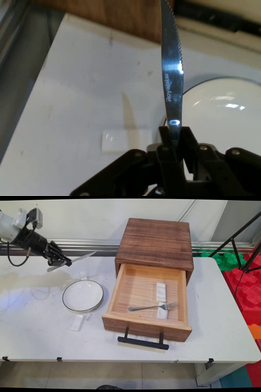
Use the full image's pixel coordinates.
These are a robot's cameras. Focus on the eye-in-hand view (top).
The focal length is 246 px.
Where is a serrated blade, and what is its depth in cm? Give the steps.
Position in the image: (171, 69)
Opposite edges: (162, 75), (183, 74)
Size in pixels = sqrt((183 - 162)^2 + (75 - 74)^2) = 21 px
True size: about 1.4 cm
Depth = focal length * true size / size in pixels = 246 * 1.4 / 21 = 16.4 cm
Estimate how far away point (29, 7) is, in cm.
48.3
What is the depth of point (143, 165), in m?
0.129
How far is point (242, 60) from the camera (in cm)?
39.7
